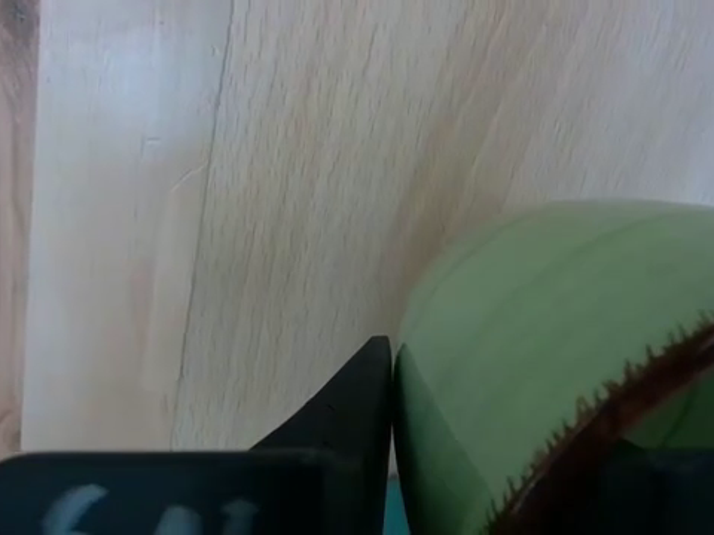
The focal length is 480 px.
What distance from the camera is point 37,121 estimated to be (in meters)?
0.163

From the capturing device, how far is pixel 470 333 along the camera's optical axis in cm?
7.8

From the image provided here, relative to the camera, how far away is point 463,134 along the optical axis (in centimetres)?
18.0

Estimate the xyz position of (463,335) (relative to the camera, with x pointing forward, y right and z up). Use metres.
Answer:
(0.079, 0.018, -0.011)

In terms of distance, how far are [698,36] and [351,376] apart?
19.3cm

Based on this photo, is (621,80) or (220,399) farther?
(220,399)

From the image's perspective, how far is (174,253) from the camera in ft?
0.600

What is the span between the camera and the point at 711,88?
7.28 inches

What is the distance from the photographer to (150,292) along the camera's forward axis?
186 mm

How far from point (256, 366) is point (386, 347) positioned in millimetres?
117

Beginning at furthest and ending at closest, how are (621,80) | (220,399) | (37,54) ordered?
(220,399)
(621,80)
(37,54)

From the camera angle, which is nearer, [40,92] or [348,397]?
[348,397]

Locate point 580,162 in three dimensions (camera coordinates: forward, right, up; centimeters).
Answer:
(18.9, 8.9, 4.2)

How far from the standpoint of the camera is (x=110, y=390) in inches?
7.74

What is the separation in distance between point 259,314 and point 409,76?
107 mm

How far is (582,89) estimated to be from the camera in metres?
0.180

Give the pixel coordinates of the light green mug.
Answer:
(583, 327)

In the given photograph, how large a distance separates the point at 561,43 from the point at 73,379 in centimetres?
22.8
